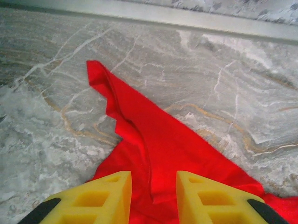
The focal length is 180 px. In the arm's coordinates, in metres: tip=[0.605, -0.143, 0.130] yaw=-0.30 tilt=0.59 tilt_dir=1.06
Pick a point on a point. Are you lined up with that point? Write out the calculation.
Point: pixel (100, 74)
Going straight down, the gripper lands at: (140, 158)
Offset right in the picture ≈ -0.044 m
Offset up in the picture ≈ 0.087 m
Picture right, in the arm's axes = (cos(yaw), sin(yaw)) = (cos(-0.30), sin(-0.30)) = (0.955, -0.296)
Picture up, in the arm's axes = (-sin(yaw), cos(yaw)) = (0.296, 0.955)
Move = offset right * picture right + offset up * picture up = -0.044 * (0.955, -0.296) + 0.087 * (0.296, 0.955) = (-0.016, 0.096) m
Target = tip + move = (0.605, -0.143) + (-0.016, 0.096) = (0.589, -0.047) m
Distance to move = sqrt((-0.016)^2 + 0.096^2) = 0.097 m
Lined up (within 0.02 m)? 0.097 >= 0.02, so no
